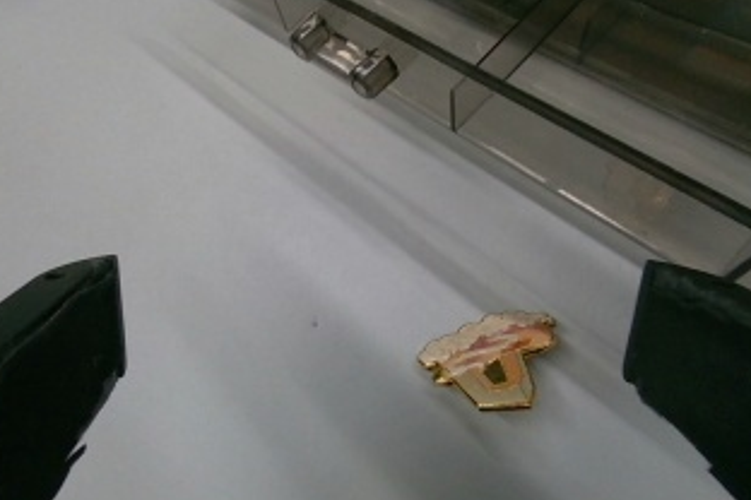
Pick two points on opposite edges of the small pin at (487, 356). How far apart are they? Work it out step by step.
True size ≈ 2.6 cm
Edge pixels: (487, 316), (487, 409)
Apparent size = 409 - 316 = 93 px
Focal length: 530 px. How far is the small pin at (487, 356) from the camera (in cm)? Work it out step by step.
Distance from the camera = focal length · true size / apparent size = 530 · 2.6 / 93 = 14.8 cm
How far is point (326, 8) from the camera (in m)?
0.146
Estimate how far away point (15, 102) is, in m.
0.248
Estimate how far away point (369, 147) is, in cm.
19.1
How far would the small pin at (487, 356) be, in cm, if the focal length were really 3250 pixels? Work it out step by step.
Distance from the camera = focal length · true size / apparent size = 3250 · 2.6 / 93 = 90.9 cm
